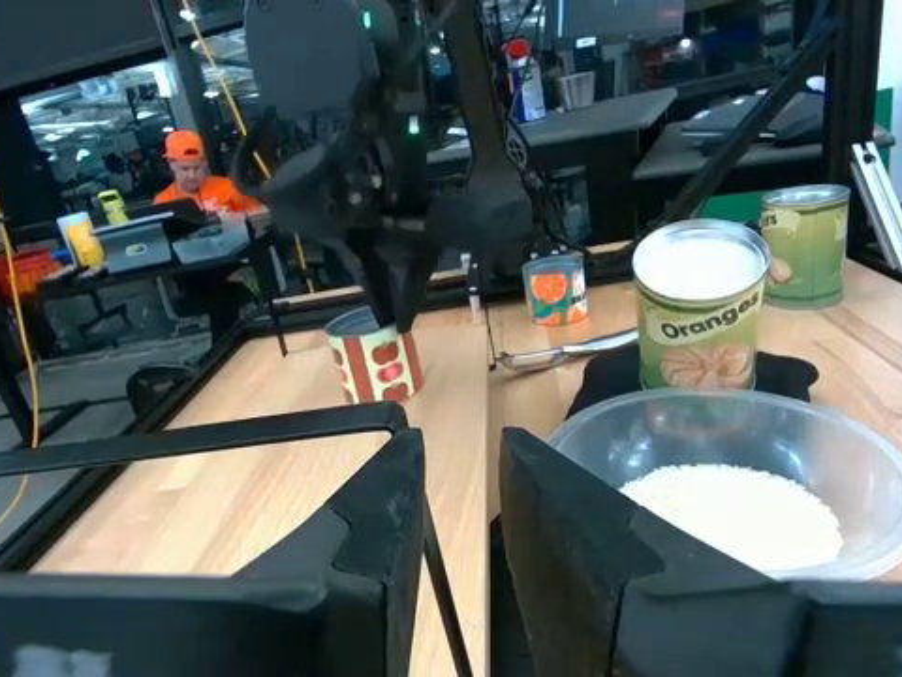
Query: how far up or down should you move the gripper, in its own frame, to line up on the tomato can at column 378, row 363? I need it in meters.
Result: The gripper should go 0.111 meters down.
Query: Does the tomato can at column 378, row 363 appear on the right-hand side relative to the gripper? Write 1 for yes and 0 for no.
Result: 0
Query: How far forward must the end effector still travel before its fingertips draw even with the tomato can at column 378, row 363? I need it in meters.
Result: About 0.321 meters.
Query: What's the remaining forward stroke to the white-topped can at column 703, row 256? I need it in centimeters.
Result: 23.1 centimeters from the fingertips.
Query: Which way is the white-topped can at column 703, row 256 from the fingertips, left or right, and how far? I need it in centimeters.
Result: 15.4 centimeters to the right or so.
